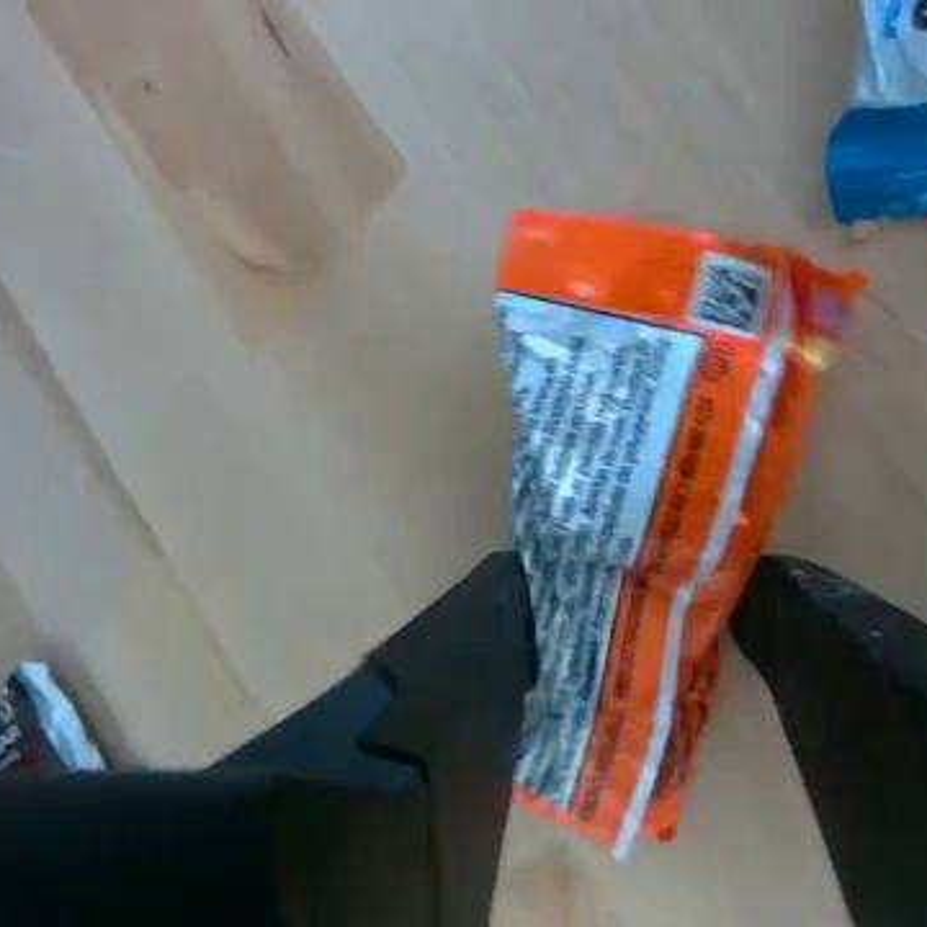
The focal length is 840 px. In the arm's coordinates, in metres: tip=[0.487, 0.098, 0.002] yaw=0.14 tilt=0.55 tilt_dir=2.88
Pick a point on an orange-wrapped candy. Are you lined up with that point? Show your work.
Orange-wrapped candy: at (642, 439)
Where the gripper would land: (669, 600)
Offset right in the picture ≈ 0.003 m
Offset up in the picture ≈ 0.024 m
Picture right, in the arm's axes = (cos(yaw), sin(yaw)) = (cos(0.14), sin(0.14)) = (0.990, 0.140)
Picture up, in the arm's axes = (-sin(yaw), cos(yaw)) = (-0.140, 0.990)
Move = offset right * picture right + offset up * picture up = 0.003 * (0.990, 0.140) + 0.024 * (-0.140, 0.990) = (0.000, 0.024) m
Goal = tip + move = (0.487, 0.098) + (0.000, 0.024) = (0.487, 0.122) m
Length of the move = sqrt(0.000^2 + 0.024^2) = 0.024 m
Lined up (within 0.02 m)? 0.024 >= 0.02, so no
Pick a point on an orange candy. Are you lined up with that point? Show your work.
Orange candy: at (634, 735)
Where the gripper would land: (669, 600)
Offset right in the picture ≈ 0.001 m
Offset up in the picture ≈ -0.012 m
Picture right, in the arm's axes = (cos(yaw), sin(yaw)) = (cos(0.14), sin(0.14)) = (0.990, 0.140)
Picture up, in the arm's axes = (-sin(yaw), cos(yaw)) = (-0.140, 0.990)
Move = offset right * picture right + offset up * picture up = 0.001 * (0.990, 0.140) + (-0.012) * (-0.140, 0.990) = (0.003, -0.012) m
Goal = tip + move = (0.487, 0.098) + (0.003, -0.012) = (0.490, 0.086) m
Length of the move = sqrt(0.003^2 + (-0.012)^2) = 0.012 m
Lined up (within 0.02 m)? 0.012 < 0.02, so yes
